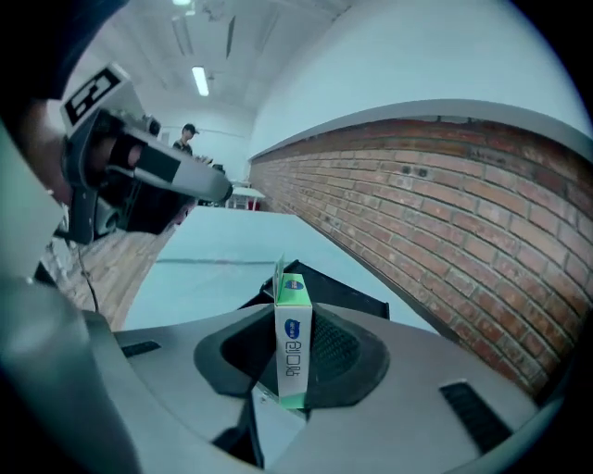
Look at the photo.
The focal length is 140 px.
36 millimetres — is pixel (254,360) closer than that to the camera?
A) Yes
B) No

B) No

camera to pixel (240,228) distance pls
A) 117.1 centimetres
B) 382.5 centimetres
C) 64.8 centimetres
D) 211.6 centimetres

C) 64.8 centimetres

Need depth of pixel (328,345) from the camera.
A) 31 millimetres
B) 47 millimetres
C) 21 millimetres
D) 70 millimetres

D) 70 millimetres

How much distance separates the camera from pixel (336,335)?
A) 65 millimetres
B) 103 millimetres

A) 65 millimetres

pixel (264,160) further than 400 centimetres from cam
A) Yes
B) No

B) No

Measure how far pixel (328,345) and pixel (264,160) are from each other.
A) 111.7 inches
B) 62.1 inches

A) 111.7 inches

